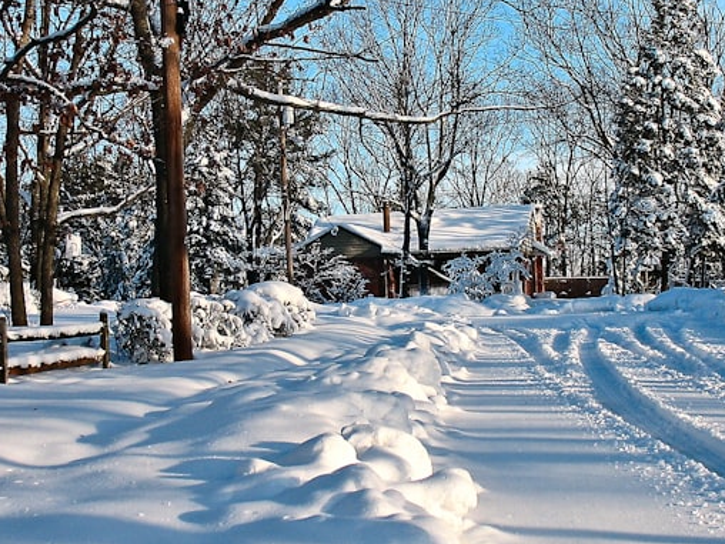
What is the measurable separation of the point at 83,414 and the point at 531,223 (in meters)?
43.8

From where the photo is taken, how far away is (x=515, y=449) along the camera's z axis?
7.80 m

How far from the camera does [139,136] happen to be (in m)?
16.4

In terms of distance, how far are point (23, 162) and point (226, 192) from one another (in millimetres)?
17593

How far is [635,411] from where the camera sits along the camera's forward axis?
9.25 m

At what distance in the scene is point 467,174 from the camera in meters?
64.2

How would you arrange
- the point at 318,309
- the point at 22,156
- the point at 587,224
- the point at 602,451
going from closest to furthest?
the point at 602,451 < the point at 22,156 < the point at 318,309 < the point at 587,224

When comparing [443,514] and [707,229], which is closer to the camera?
[443,514]

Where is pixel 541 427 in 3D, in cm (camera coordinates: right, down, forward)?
(166, 144, 870)

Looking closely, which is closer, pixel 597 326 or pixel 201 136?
pixel 597 326

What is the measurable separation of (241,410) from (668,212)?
3545 centimetres

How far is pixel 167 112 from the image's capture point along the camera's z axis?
11862mm

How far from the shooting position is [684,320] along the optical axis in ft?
69.7

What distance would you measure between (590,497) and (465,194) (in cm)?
6281

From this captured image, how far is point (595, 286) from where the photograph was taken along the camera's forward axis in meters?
49.9

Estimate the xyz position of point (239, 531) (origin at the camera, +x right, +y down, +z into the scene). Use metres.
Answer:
(-0.65, 1.36, 4.90)

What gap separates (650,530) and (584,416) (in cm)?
379

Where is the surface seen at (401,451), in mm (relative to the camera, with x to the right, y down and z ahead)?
(286, 1318, 6862)

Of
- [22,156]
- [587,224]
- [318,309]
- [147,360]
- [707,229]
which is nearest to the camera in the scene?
[147,360]

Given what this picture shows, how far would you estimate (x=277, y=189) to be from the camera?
145ft

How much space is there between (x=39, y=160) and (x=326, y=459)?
49.9 feet

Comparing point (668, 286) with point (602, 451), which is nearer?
point (602, 451)

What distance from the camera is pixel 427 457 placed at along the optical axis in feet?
22.7
